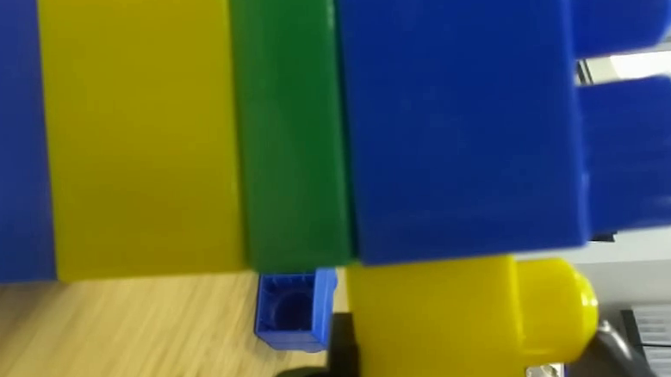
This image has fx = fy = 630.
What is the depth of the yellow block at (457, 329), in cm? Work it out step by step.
True size ~ 5.6 cm
Edge pixels: (358, 337), (597, 319)
Size in pixels = sqrt((597 - 358)**2 + (337 - 319)**2) = 240 px
Distance = focal length * true size / size in pixels = 630 * 5.6 / 240 = 14.7 cm
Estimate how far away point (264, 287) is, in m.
0.34
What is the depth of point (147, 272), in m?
0.12
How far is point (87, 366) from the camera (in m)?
0.20
